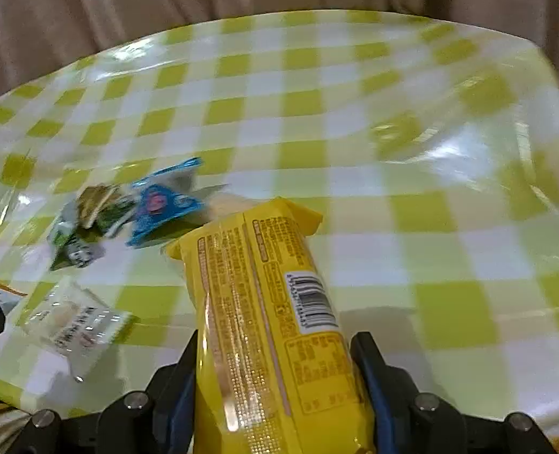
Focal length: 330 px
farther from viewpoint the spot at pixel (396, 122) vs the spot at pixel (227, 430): spot at pixel (396, 122)
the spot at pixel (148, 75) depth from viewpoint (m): 0.524
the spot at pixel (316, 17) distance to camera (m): 0.499
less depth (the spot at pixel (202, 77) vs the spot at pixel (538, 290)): spot at pixel (538, 290)
